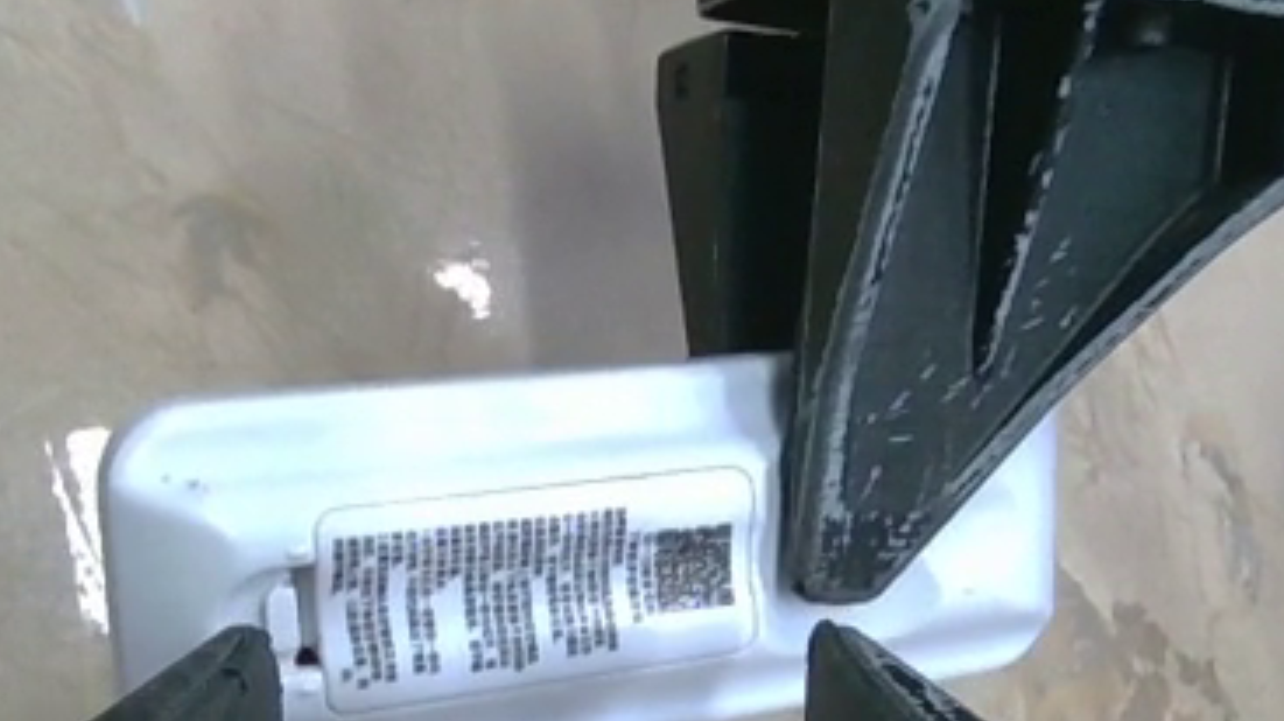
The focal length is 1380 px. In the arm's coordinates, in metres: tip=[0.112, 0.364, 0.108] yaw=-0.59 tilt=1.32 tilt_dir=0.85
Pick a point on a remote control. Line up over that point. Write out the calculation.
Remote control: at (561, 568)
Going straight down, the gripper lands at: (484, 686)
Offset right in the picture ~ 0.006 m
Offset up in the picture ~ 0.014 m
Picture right, in the arm's axes = (cos(yaw), sin(yaw)) = (cos(-0.59), sin(-0.59)) = (0.831, -0.556)
Picture up, in the arm's axes = (-sin(yaw), cos(yaw)) = (0.556, 0.831)
Move = offset right * picture right + offset up * picture up = 0.006 * (0.831, -0.556) + 0.014 * (0.556, 0.831) = (0.013, 0.008) m
Goal = tip + move = (0.112, 0.364) + (0.013, 0.008) = (0.125, 0.372) m
Length of the move = sqrt(0.013**2 + 0.008**2) = 0.015 m
Lined up before moving (within 0.02 m)? 0.015 < 0.02, so yes
